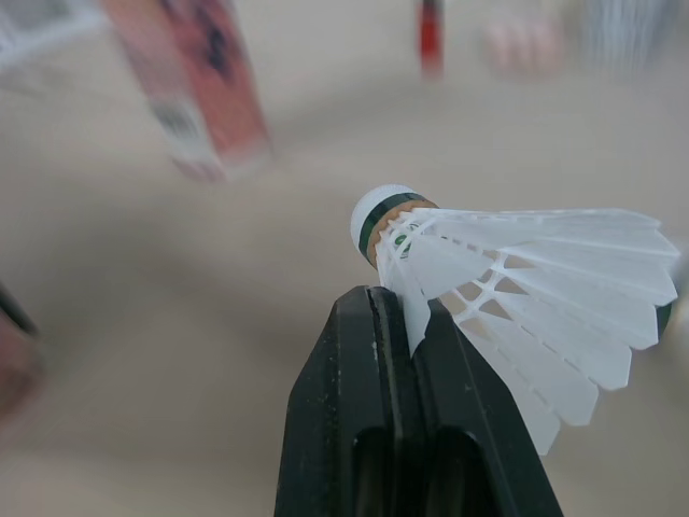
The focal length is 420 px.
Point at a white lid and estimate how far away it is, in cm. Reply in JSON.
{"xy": [379, 194], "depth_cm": 12.2}
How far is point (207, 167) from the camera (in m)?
0.284
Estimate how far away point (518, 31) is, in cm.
35.5
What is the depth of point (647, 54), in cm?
31.6
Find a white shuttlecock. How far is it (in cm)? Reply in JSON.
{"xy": [553, 291], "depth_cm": 10.7}
